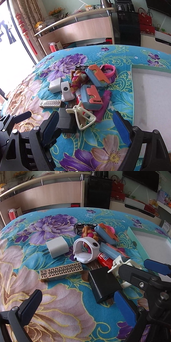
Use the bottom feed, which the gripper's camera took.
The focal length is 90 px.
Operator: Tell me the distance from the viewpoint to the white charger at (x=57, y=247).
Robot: Approx. 0.175 meters
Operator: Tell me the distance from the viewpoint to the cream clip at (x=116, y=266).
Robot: Approx. 0.123 meters
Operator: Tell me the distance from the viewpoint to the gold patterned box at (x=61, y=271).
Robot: Approx. 0.146 meters
